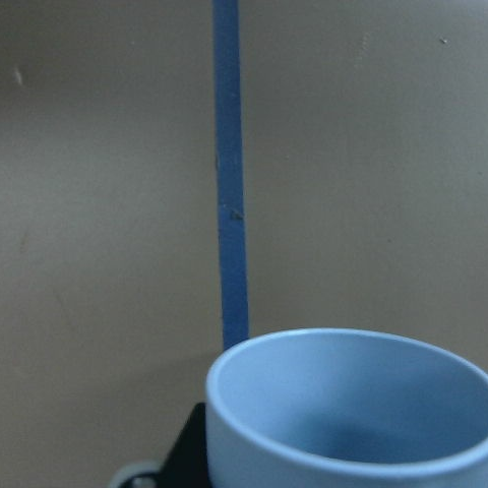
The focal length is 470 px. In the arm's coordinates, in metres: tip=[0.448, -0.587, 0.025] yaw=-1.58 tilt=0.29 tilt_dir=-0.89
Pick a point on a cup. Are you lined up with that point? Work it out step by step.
Cup: pixel (315, 407)
Where the gripper would land: (342, 415)
Error right in the image ≈ -0.009 m
Error up in the image ≈ 0.004 m
Image right, in the arm's axes = (cos(yaw), sin(yaw)) = (cos(-1.58), sin(-1.58)) = (-0.009, -1.000)
Image up, in the arm's axes = (-sin(yaw), cos(yaw)) = (1.000, -0.009)
Move = error right × image right + error up × image up = -0.009 × (-0.009, -1.000) + 0.004 × (1.000, -0.009) = (0.004, 0.009) m
Target = tip + move = (0.448, -0.587) + (0.004, 0.009) = (0.452, -0.578) m
Distance to move = √(0.004² + 0.009²) = 0.010 m
Lined up (within 0.02 m)? 0.010 < 0.02, so yes
